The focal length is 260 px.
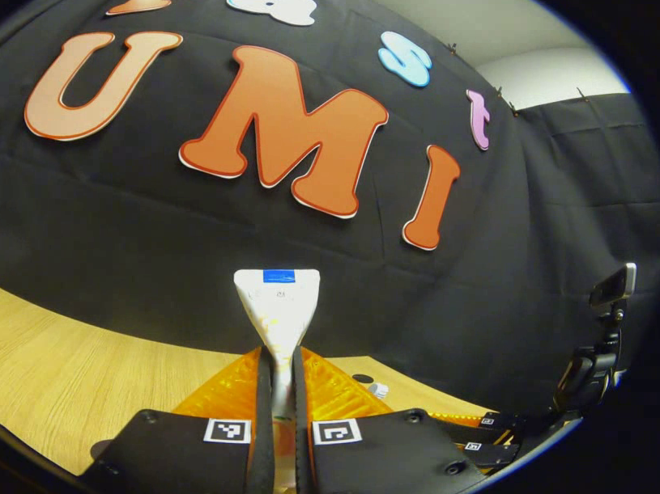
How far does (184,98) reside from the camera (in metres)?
0.333

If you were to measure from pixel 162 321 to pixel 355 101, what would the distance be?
665mm

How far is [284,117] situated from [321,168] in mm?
136

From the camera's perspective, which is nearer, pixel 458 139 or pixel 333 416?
pixel 333 416

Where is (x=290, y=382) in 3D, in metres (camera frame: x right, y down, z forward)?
(-0.015, 0.070, 0.102)

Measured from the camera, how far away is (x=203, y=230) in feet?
1.367

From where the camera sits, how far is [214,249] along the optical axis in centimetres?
43.2

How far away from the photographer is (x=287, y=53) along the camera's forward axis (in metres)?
0.395

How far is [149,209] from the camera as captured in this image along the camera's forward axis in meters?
0.357

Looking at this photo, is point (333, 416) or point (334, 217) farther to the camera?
point (334, 217)

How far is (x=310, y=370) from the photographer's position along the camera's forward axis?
0.108 m

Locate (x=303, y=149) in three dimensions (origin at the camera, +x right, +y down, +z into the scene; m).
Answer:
(-0.046, -0.214, 0.465)

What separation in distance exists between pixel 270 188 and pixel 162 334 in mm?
395

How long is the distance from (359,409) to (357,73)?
66.8 centimetres

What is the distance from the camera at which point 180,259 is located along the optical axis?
404 millimetres

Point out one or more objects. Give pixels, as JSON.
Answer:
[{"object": "white toothpaste tube", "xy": [278, 303]}]

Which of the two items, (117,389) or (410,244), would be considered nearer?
(117,389)

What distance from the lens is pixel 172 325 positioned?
0.413m
